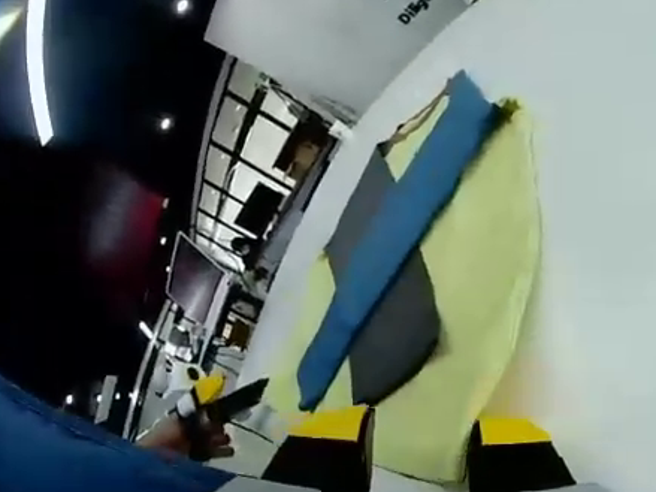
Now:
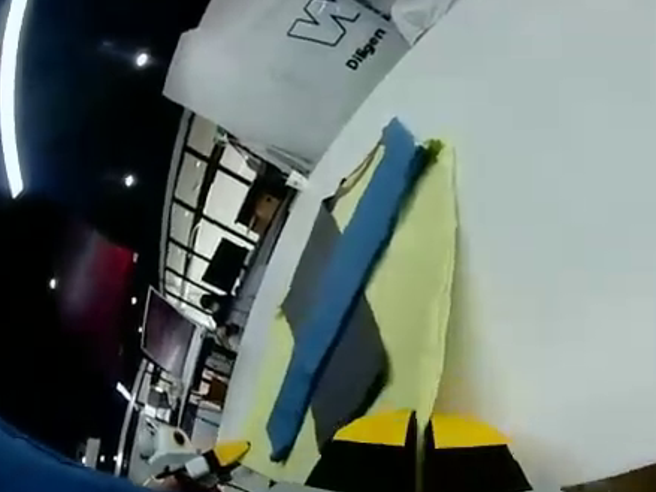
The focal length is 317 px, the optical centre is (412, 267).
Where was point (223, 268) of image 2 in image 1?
[256, 212]
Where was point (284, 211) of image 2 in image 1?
[324, 160]
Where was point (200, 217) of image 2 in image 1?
[237, 160]
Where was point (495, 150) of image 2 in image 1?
[591, 127]
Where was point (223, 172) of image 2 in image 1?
[263, 117]
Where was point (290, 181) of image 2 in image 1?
[333, 131]
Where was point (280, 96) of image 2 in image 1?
[327, 45]
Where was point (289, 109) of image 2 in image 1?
[335, 59]
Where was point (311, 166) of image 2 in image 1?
[356, 117]
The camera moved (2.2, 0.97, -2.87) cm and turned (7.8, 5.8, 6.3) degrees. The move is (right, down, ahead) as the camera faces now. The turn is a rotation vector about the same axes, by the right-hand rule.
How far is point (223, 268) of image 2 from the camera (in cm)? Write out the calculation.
Match in image 1: (256, 212)
Lens distortion: too large to triangulate
Estimated depth ≈ 291.2 cm
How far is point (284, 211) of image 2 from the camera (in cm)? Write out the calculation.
Match in image 1: (324, 160)
Lens distortion: too large to triangulate
Estimated depth ≈ 260.3 cm
